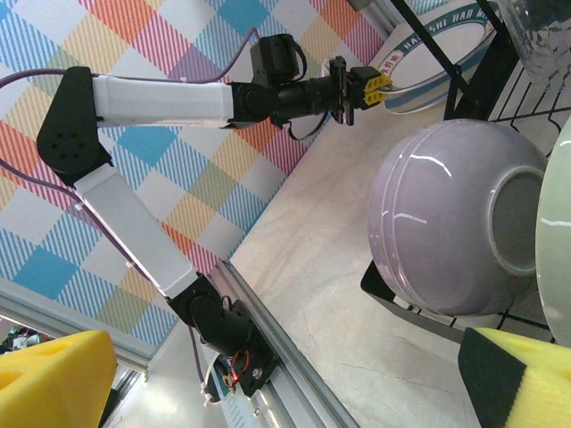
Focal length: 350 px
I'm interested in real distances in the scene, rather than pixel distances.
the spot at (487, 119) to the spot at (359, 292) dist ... 254 mm
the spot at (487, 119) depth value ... 405 mm
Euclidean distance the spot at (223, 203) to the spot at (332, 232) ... 351 mm
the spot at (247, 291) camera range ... 659 mm
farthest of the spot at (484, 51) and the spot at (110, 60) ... the spot at (110, 60)
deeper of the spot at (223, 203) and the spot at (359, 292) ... the spot at (223, 203)
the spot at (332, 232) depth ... 561 mm
